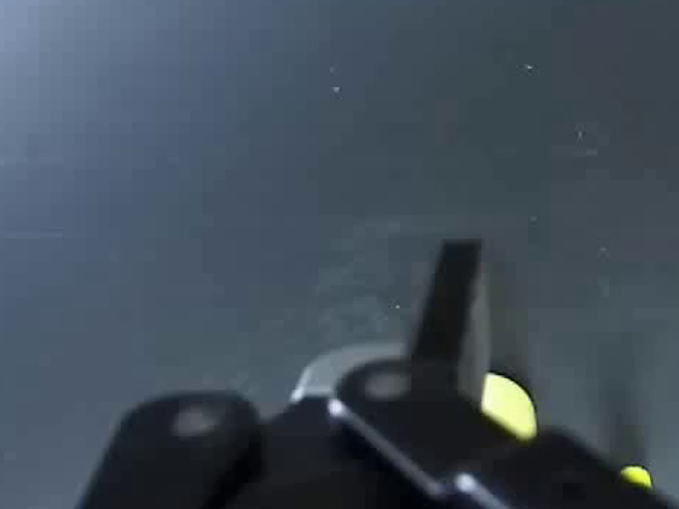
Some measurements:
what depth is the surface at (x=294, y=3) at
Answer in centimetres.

About 64.4 cm

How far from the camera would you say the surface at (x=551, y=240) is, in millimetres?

About 727 mm

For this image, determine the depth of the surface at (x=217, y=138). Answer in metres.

About 0.704 m

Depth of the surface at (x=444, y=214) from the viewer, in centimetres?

About 72.2 cm

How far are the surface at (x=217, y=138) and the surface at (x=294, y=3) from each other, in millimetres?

About 107 mm

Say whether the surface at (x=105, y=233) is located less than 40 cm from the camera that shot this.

Nope

